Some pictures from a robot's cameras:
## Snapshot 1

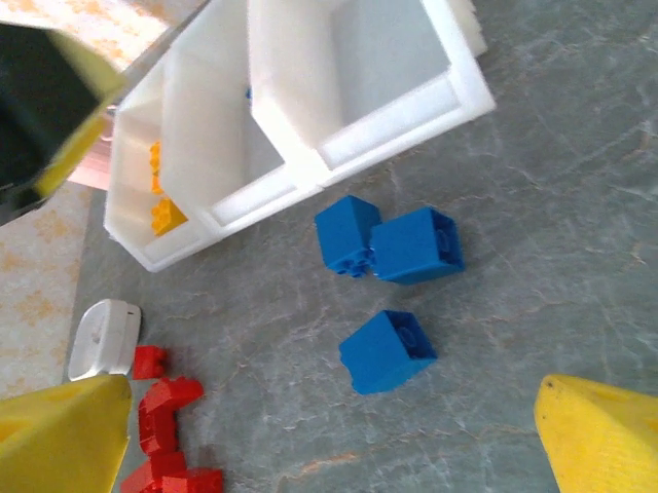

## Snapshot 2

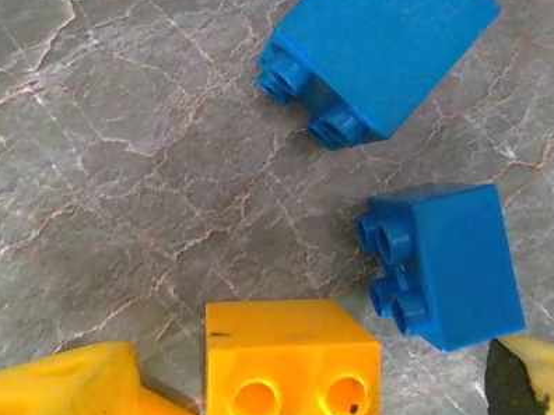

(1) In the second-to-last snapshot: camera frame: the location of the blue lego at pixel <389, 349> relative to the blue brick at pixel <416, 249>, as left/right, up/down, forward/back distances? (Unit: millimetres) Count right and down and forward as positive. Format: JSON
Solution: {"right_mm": -15, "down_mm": 54, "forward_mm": 0}
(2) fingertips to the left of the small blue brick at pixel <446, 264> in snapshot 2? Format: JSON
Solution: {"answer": true}
